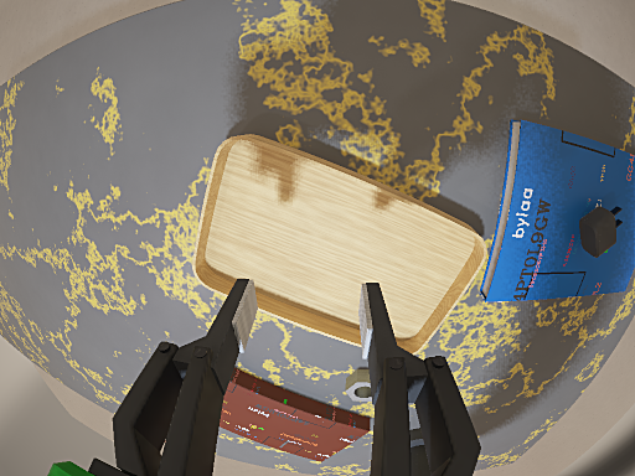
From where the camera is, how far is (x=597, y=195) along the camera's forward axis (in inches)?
5.74

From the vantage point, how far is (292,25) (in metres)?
0.147

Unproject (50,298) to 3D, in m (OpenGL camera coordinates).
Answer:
(-0.413, -0.093, -0.292)

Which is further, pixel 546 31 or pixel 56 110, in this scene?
pixel 546 31

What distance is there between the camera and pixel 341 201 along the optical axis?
0.615 feet

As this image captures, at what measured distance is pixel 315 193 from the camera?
188mm

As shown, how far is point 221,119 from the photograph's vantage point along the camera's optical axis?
0.176m

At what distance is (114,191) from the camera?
0.207 metres

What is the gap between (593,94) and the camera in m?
0.128

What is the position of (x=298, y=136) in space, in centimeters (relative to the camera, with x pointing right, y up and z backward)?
(-1.3, 6.6, -17.7)

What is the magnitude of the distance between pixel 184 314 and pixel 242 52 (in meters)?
0.234

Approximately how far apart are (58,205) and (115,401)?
1.294ft

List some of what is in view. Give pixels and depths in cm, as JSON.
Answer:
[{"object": "tray", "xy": [329, 243], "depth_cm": 20.1}, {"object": "charger", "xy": [599, 229], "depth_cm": 13.4}, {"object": "book", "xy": [552, 213], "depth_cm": 15.9}, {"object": "box", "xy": [288, 419], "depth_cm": 27.1}, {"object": "nut", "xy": [357, 381], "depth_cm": 23.8}]

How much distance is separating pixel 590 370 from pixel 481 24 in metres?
0.448

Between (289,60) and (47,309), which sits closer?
(289,60)

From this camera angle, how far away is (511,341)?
8.81 inches

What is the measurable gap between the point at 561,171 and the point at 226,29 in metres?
0.255

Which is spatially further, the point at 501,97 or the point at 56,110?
the point at 56,110
